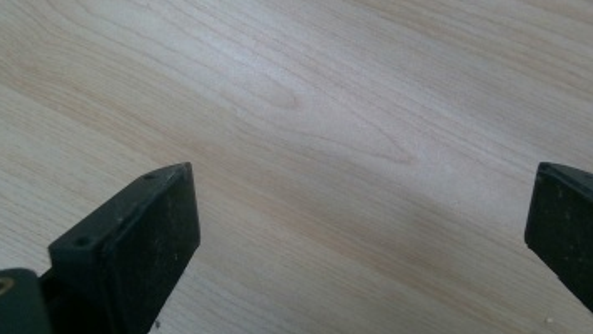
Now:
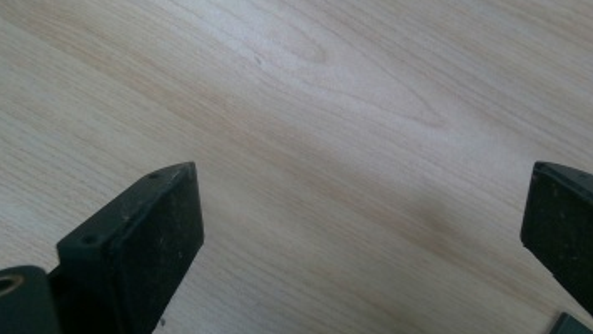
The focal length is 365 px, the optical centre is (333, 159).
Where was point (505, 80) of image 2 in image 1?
[468, 116]
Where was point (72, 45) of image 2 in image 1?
[63, 104]
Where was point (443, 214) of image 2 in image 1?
[415, 247]
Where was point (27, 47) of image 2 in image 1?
[22, 108]
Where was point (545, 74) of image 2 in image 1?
[505, 107]
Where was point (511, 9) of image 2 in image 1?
[470, 48]
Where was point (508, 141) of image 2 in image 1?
[474, 173]
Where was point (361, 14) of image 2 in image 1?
[329, 61]
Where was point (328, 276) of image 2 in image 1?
[307, 312]
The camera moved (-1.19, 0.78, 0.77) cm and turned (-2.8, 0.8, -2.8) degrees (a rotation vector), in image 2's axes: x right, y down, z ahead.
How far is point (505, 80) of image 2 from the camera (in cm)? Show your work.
In image 1: (468, 116)
Lens distortion: small
Without the rotation = (468, 116) rotated by (2.8, -0.8, 2.8) degrees = (465, 105)
Shift in x = 465 - 505 = -40 px
Pixels from centre = 465 - 333 = 132 px
Depth = (focal length * move right - pixels from centre * move ahead) / shift = (365 * (-1.19) - 132 * 0.77) / (-40) = (-434.35 - 101.64) / (-40) = -535.99 / (-40) = 13.4 cm
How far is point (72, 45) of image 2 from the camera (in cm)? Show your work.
In image 1: (63, 104)
Lens distortion: small
Without the rotation = (63, 104) rotated by (2.8, -0.8, 2.8) degrees = (56, 71)
Shift in y = 71 - 45 = 26 px
Pixels from centre = 71 - 159 = -88 px
Depth = (focal length * move down - pixels from centre * move ahead) / shift = (365 * 0.78 - (-88) * 0.77) / 26 = (284.7 - (-67.76)) / 26 = 352.46 / 26 = 13.6 cm
